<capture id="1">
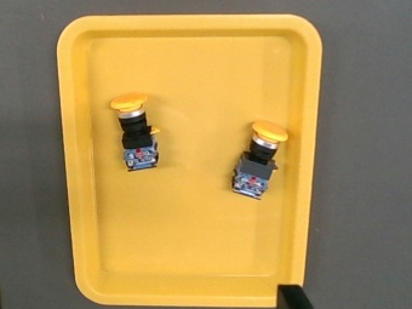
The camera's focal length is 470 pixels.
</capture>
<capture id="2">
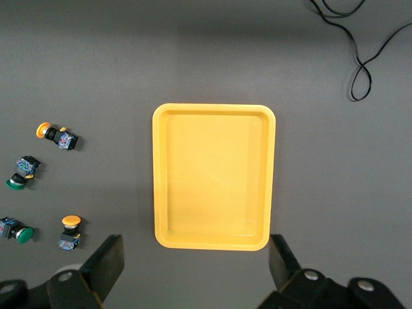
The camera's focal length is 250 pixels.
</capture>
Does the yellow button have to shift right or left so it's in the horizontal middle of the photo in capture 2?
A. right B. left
A.
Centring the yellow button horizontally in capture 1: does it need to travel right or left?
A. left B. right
A.
